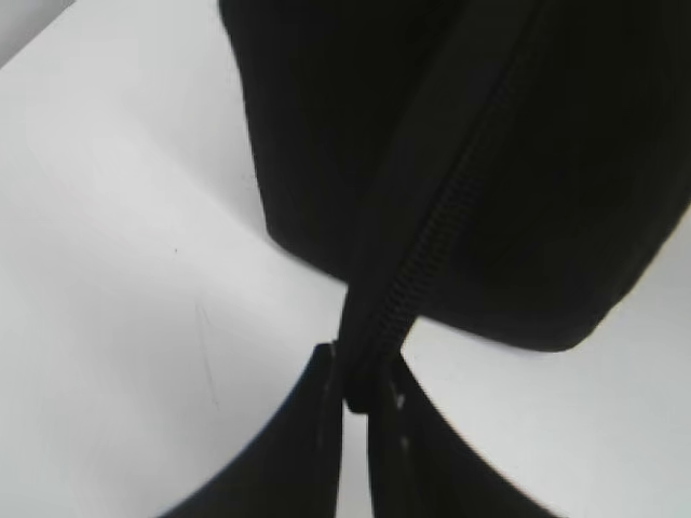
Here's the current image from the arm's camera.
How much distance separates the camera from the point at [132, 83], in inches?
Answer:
12.5 in
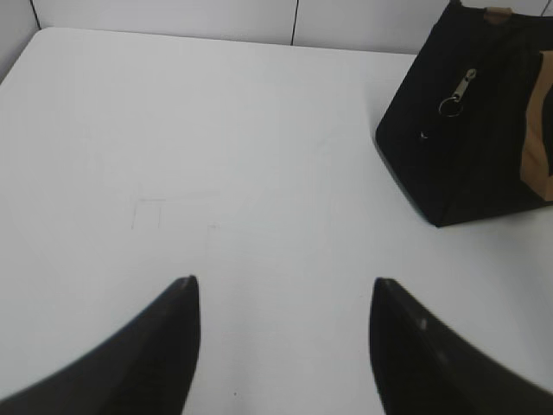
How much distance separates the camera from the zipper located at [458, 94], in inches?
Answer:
15.4 in
